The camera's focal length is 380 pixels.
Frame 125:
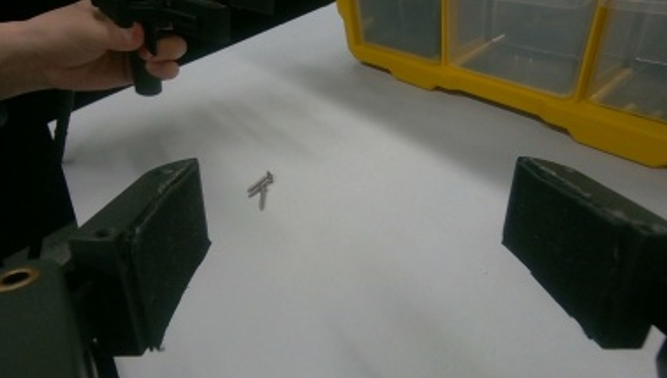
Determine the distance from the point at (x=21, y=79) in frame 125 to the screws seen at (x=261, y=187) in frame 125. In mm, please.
Approx. 234 millimetres
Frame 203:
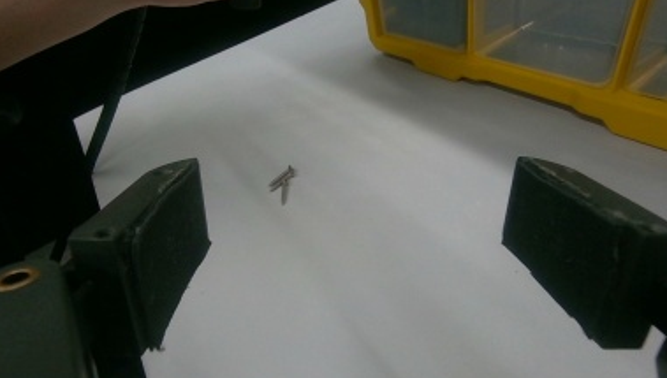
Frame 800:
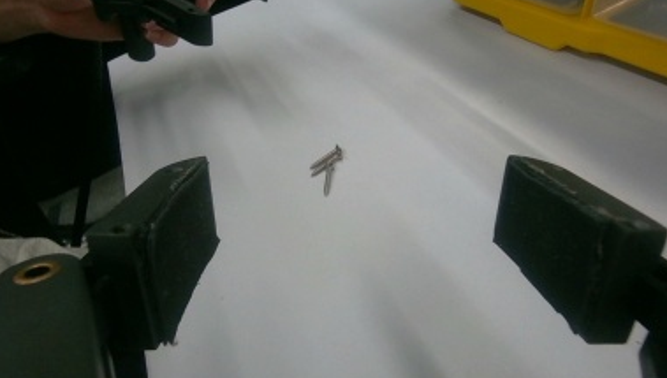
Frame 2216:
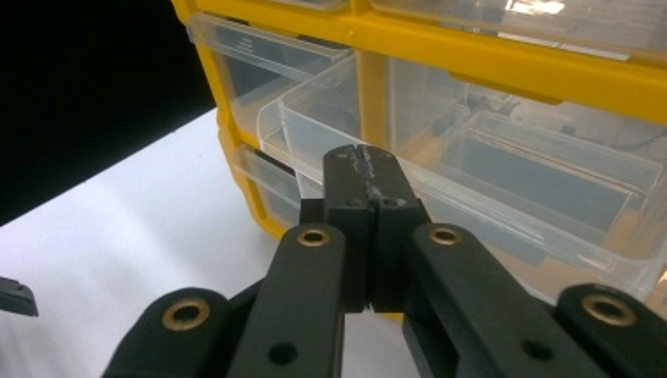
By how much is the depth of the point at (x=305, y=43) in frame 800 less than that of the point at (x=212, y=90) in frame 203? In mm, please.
93 millimetres
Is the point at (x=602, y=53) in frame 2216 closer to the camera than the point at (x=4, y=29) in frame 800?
Yes
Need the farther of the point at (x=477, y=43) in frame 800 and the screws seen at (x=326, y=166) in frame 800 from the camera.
The point at (x=477, y=43) in frame 800
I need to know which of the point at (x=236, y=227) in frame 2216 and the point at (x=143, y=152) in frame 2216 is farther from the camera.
The point at (x=143, y=152) in frame 2216
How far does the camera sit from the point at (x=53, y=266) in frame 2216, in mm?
Approx. 359 millimetres
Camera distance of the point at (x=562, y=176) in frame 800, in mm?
Approx. 86 millimetres
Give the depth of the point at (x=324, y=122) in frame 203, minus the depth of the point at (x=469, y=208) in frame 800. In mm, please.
156 millimetres
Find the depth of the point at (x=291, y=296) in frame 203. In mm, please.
Approx. 225 millimetres
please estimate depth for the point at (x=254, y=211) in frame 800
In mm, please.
Approx. 243 millimetres
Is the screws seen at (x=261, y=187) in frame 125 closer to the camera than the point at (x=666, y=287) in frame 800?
No
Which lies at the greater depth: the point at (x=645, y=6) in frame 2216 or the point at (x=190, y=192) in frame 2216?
The point at (x=190, y=192) in frame 2216
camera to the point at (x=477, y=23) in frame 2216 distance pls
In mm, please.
Approx. 125 millimetres
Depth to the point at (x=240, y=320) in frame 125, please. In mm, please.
Approx. 220 millimetres
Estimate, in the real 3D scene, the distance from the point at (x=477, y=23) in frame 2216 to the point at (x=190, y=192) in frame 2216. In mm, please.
Approx. 361 millimetres
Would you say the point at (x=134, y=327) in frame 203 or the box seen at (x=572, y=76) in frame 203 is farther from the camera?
The box seen at (x=572, y=76) in frame 203
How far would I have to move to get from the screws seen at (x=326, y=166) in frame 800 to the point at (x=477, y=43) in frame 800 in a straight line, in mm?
Approx. 174 millimetres
